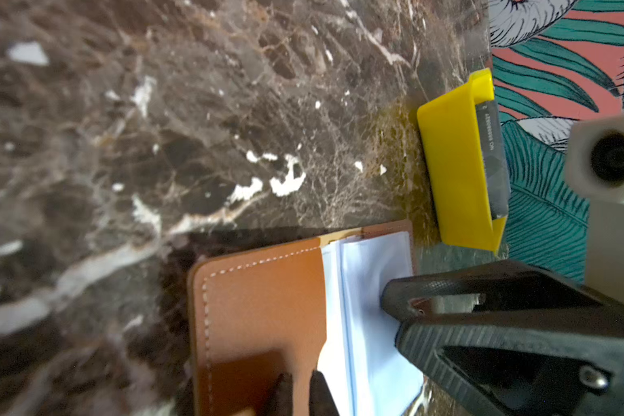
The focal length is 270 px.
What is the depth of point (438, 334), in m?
0.111
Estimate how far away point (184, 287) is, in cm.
8.1
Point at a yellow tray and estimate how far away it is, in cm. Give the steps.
Location: (447, 119)
Edge pixels: (454, 89), (469, 246)
Size in pixels = √((469 - 454)² + (246 - 89)²) = 158 px
Physical size ≈ 11.5 cm
Depth = focal length · physical size / size in pixels = 270 · 11.5 / 158 = 19.7 cm
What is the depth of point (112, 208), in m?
0.069
